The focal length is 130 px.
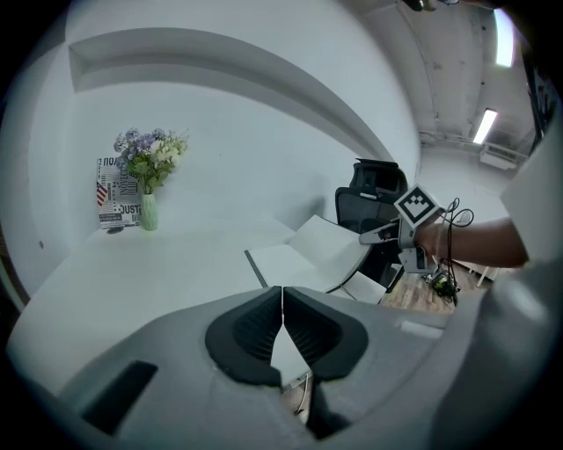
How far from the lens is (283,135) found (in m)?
0.610

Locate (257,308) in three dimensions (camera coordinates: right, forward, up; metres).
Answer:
(-0.015, 0.074, -0.054)

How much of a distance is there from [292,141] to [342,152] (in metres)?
0.474

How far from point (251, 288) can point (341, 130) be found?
1106 millimetres

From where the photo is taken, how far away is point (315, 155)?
0.754 metres

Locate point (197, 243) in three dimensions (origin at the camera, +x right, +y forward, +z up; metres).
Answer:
(-0.254, 0.360, -0.061)

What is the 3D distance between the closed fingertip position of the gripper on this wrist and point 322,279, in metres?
0.214

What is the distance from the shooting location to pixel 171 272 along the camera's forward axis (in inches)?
8.96

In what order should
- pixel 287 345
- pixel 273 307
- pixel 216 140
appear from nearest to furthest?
pixel 273 307
pixel 287 345
pixel 216 140

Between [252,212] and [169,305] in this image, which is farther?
[252,212]

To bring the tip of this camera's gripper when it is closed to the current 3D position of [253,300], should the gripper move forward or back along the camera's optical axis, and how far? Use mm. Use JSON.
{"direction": "back", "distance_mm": 28}

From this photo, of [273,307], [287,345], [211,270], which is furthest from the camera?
[211,270]

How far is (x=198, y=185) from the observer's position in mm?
482

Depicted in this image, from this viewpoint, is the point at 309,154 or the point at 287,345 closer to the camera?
the point at 287,345

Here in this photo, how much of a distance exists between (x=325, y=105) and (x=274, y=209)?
2.326 ft

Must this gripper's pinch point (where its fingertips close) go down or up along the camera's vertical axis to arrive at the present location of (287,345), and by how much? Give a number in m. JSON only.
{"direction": "down", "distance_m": 0.117}

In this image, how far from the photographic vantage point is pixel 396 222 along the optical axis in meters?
0.216

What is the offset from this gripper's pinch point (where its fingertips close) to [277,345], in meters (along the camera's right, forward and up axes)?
(-0.013, 0.033, -0.115)

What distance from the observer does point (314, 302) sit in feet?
0.252

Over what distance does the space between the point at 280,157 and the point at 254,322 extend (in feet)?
2.284

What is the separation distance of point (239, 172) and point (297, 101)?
52.1cm

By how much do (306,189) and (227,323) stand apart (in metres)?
0.812

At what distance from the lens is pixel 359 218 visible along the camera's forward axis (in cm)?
73.3

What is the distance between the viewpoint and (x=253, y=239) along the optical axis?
44.7 cm

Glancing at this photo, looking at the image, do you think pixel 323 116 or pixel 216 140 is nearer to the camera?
pixel 216 140

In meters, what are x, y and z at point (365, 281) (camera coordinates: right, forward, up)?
(0.221, 0.300, -0.156)

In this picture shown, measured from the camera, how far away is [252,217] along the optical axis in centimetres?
66.4
